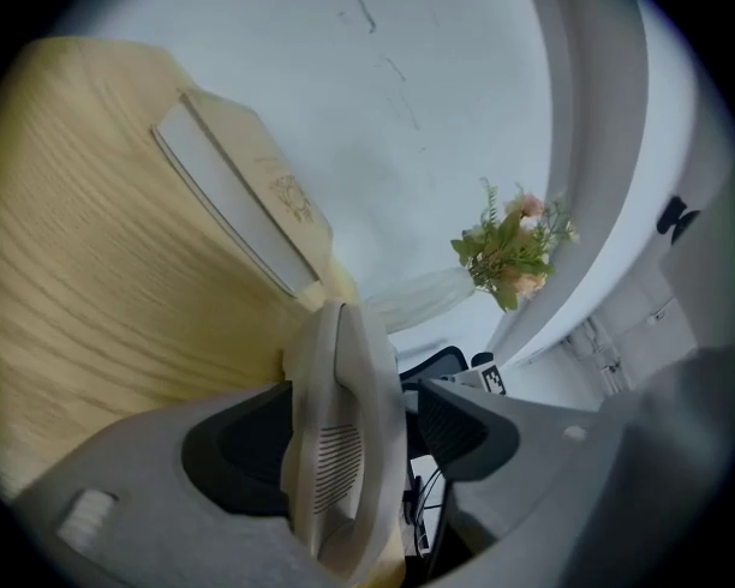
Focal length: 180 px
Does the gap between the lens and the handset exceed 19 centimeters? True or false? False
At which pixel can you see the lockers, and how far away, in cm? Not in the image
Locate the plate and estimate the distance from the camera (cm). Not in frame
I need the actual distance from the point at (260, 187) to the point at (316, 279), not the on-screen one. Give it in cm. 9.9
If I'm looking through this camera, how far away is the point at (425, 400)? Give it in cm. 7.9
